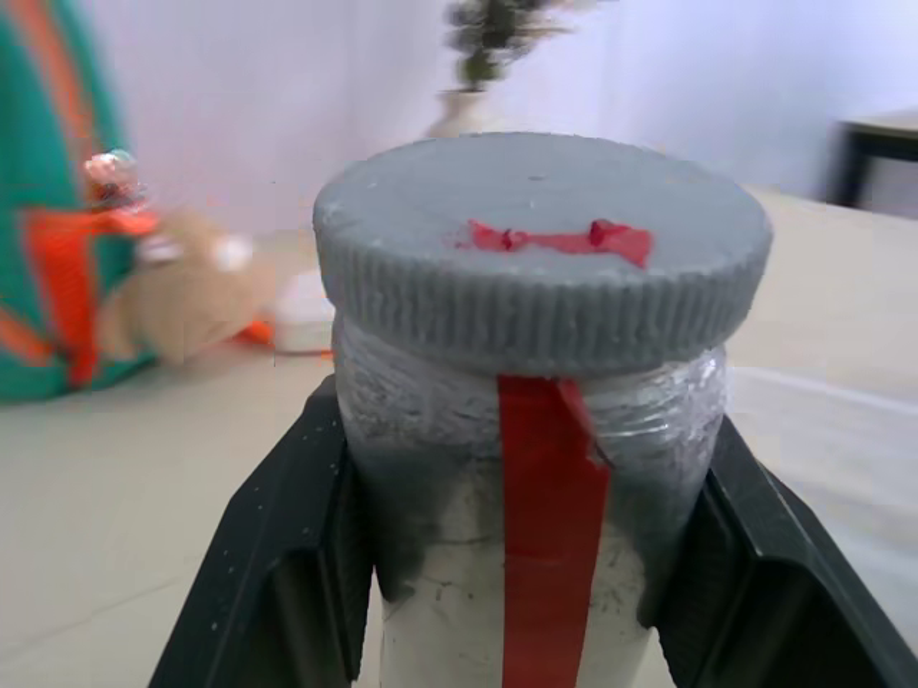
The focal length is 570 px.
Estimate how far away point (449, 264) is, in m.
0.05
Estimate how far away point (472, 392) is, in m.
0.06
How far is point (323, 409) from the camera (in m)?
0.07
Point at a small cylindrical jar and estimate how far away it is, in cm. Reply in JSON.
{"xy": [406, 285], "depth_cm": 5.3}
